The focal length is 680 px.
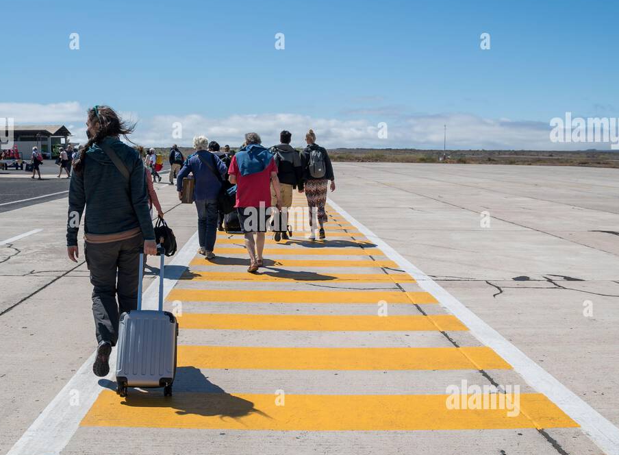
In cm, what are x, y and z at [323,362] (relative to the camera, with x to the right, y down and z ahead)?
(12, 116, 576)

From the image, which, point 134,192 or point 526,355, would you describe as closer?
point 134,192

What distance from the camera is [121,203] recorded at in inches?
202

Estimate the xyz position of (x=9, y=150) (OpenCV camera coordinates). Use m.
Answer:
(-27.11, -6.96, 60.16)

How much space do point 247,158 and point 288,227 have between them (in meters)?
4.60

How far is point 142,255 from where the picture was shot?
5264mm

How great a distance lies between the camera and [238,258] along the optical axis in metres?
11.2

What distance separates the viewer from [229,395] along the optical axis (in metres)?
4.90

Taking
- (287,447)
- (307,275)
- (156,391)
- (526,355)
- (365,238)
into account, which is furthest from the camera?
(365,238)

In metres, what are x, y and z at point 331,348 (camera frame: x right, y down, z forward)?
(0.20, 1.12, 6.20)

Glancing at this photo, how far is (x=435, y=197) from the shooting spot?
2479cm

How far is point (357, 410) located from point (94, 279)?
7.47 feet

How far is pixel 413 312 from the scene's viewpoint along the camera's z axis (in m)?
7.62

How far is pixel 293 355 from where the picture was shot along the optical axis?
5.91 meters

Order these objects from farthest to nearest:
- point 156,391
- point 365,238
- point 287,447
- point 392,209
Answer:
point 392,209 → point 365,238 → point 156,391 → point 287,447

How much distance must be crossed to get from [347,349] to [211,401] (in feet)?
5.87

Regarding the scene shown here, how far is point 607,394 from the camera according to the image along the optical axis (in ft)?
16.7

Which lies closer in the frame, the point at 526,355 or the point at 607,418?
the point at 607,418

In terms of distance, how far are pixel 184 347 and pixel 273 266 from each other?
444 cm

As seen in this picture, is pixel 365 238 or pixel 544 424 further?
pixel 365 238

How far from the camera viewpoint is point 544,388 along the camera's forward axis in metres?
5.19

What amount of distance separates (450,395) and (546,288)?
4395mm

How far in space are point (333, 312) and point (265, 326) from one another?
103cm
